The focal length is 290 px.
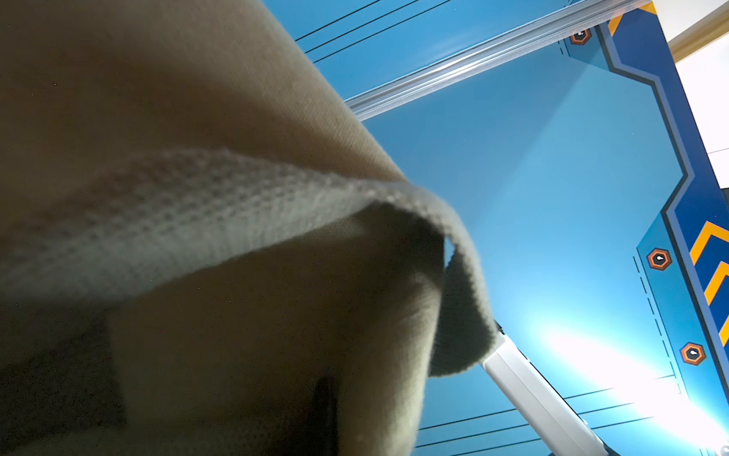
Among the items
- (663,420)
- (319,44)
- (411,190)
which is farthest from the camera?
(663,420)

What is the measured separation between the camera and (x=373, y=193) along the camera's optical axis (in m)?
0.064

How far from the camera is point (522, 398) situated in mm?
428

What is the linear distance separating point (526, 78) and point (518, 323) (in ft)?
1.762

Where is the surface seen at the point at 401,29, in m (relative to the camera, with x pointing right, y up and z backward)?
(0.064, 0.338, -0.532)

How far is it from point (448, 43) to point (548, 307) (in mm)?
596

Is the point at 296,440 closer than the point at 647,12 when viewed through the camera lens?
Yes

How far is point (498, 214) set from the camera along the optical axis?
27.96 inches

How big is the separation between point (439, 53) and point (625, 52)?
407 millimetres

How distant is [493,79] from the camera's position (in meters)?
0.713

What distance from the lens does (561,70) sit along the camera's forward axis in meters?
0.697

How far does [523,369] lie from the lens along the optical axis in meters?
0.435

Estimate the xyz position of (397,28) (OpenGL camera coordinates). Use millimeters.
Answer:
(57, 337, -528)

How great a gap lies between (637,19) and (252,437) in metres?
0.995

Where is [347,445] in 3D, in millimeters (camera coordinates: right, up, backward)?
(-4, -48, -67)

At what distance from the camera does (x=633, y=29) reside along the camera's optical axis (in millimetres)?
684

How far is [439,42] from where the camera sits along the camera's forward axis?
24.20 inches

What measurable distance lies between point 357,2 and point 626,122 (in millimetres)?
643

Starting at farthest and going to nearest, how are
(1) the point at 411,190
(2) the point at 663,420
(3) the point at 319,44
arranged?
1. (2) the point at 663,420
2. (3) the point at 319,44
3. (1) the point at 411,190

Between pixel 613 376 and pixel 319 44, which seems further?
pixel 613 376

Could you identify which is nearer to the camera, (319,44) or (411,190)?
(411,190)

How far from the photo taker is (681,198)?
674 millimetres

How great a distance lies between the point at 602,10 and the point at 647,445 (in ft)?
2.904
